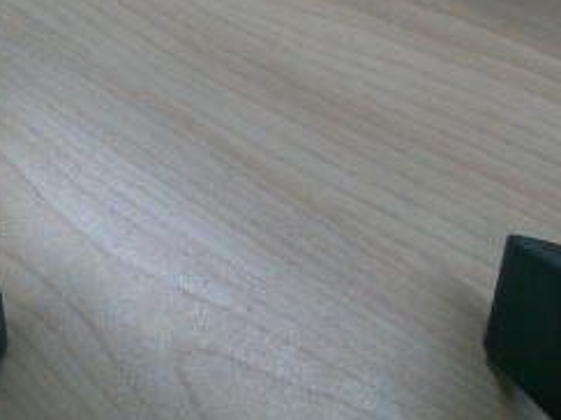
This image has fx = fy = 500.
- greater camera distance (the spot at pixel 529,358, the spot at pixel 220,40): The spot at pixel 220,40.
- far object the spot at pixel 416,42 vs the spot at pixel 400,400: The spot at pixel 416,42.
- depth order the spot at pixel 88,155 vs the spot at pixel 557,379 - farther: The spot at pixel 88,155.
